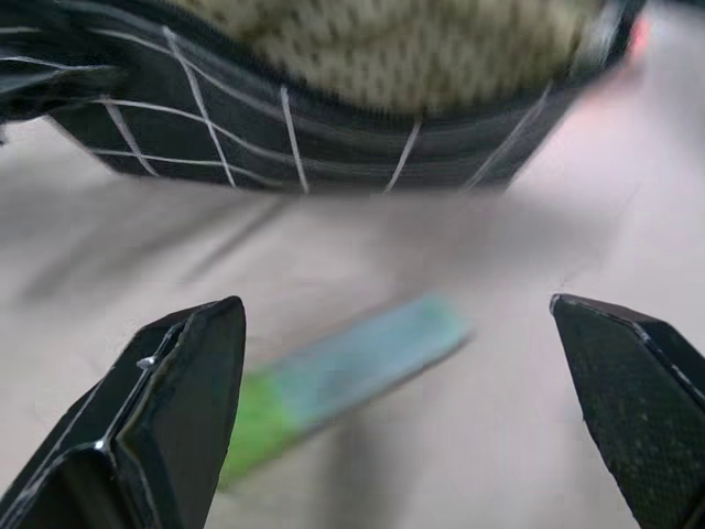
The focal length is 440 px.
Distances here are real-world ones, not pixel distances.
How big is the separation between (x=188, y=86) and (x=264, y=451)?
0.396 ft

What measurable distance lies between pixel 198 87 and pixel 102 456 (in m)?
0.124

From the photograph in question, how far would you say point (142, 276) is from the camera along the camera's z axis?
0.188 metres

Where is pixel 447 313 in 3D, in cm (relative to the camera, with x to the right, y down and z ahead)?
(4.0, 1.9, 17.0)

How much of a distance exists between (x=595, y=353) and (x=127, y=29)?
14.7cm

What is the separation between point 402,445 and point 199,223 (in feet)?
0.449

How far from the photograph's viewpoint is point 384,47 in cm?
13.4

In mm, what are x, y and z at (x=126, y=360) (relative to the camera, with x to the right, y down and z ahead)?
(-33, 15, 65)

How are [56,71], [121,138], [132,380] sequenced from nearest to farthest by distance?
[132,380], [56,71], [121,138]

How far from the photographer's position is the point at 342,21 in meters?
0.128

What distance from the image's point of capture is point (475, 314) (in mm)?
178

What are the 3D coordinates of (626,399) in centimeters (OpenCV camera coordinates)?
(4.8, 2.3, 7.4)

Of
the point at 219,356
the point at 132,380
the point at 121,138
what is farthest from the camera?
the point at 121,138

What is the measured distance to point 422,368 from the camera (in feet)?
0.517

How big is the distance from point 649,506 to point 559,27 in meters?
0.127

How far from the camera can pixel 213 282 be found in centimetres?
18.7

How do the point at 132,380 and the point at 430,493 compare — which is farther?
the point at 430,493

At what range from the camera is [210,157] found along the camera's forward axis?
193mm

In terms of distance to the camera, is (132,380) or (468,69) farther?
(468,69)

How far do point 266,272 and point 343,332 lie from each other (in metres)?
0.047

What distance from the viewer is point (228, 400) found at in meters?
0.086

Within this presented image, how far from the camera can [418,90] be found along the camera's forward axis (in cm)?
14.2

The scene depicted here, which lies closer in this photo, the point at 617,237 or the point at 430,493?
the point at 430,493
